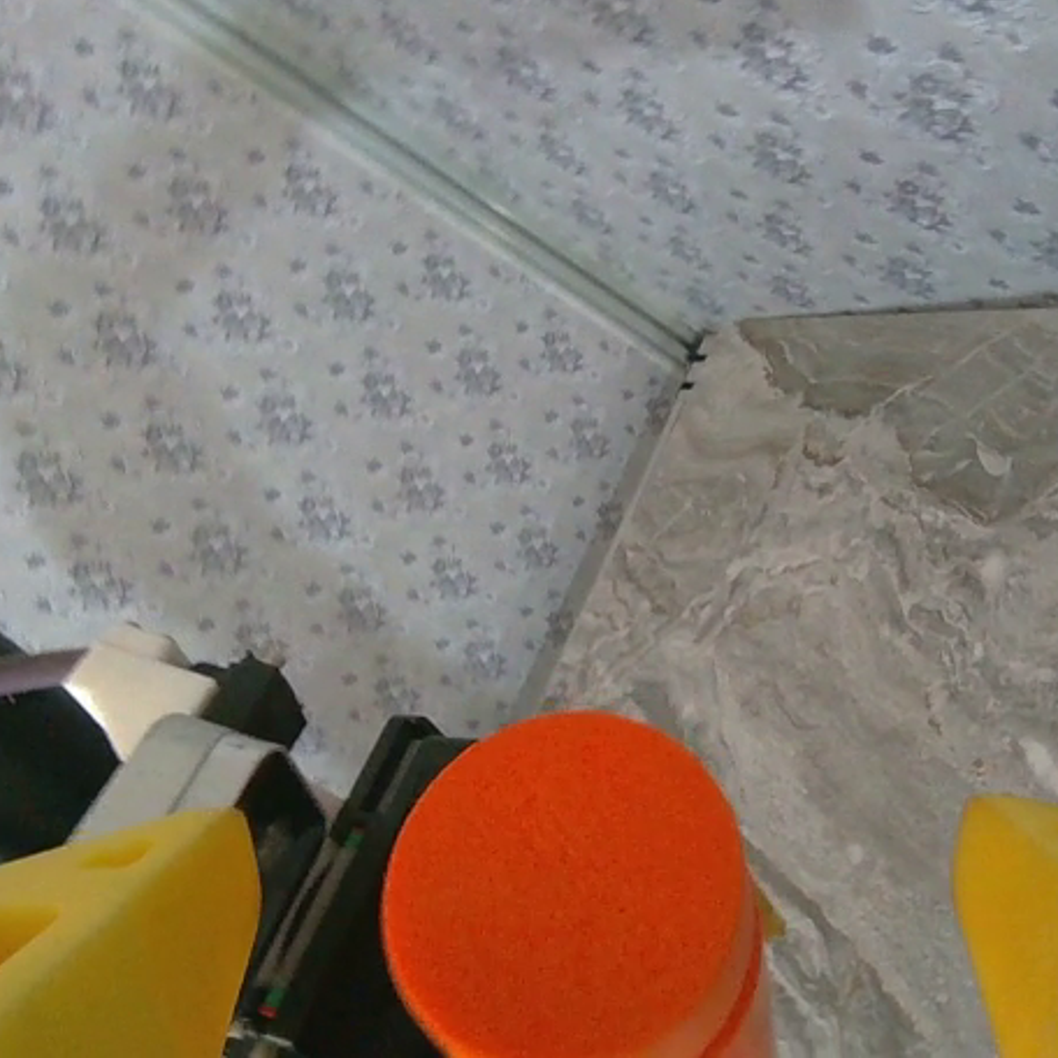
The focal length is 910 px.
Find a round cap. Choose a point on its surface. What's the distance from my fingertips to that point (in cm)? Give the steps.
Where the fingertips would meet: at (605, 845), depth ≈ 9.3 cm
Round cap: at (569, 912), depth ≈ 11.7 cm
Forward = object depth − fingertip depth = 11.7 − 9.3 = 2.4 cm
Right of the fingertips ≈ -0.4 cm
Down from the fingertips ≈ 1.8 cm
Straight-line distance = √(forward² + right² + down²) = √(2.4² + (-0.4)² + 1.8²) = 3.0 cm
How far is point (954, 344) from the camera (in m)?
0.590
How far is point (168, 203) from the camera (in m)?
0.680
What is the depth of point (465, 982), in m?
0.113
